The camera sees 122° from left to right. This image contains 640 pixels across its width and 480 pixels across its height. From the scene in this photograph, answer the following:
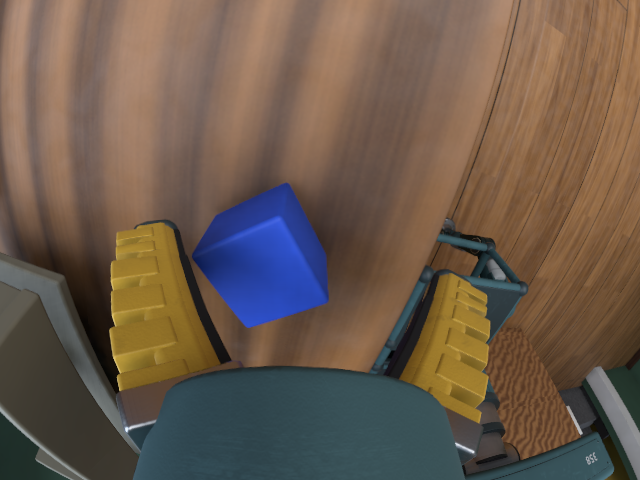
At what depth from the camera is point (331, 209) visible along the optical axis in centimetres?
14.5

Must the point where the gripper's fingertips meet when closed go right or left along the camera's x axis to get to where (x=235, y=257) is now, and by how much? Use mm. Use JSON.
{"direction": "left", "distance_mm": 26}

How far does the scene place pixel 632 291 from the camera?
52.49 inches

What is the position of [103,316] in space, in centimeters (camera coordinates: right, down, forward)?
(-16.5, 5.8, 18.3)

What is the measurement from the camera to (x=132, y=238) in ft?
0.288

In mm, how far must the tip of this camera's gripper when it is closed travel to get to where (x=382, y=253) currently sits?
58

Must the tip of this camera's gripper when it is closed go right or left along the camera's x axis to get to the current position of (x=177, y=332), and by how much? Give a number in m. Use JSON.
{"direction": "left", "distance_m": 0.027}

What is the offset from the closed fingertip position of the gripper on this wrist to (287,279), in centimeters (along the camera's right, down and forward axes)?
(-0.7, -0.1, 0.1)

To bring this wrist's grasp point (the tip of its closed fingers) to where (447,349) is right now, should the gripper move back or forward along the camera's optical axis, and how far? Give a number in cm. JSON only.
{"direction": "back", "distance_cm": 4.1}

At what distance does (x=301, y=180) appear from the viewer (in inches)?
5.39

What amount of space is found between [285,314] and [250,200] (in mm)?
54

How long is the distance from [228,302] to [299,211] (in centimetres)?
5.1

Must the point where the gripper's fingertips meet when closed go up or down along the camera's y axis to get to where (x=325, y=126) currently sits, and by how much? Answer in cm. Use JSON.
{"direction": "up", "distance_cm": 6.6}

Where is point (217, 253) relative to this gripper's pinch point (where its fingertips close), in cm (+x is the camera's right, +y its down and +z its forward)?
(-3.3, -1.2, -0.6)

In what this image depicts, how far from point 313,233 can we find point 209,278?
54 mm

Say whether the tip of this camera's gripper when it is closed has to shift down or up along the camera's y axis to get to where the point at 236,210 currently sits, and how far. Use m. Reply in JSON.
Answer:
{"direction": "up", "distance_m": 0.030}

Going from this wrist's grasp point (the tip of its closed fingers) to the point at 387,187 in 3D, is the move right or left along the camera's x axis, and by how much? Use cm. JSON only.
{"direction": "right", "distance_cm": 3.8}

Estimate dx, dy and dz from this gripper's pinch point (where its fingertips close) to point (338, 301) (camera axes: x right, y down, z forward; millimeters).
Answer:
(17, 19, 58)

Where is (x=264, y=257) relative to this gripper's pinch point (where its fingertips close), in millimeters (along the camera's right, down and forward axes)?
(-15, -10, -5)

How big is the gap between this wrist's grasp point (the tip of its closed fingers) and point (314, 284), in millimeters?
5
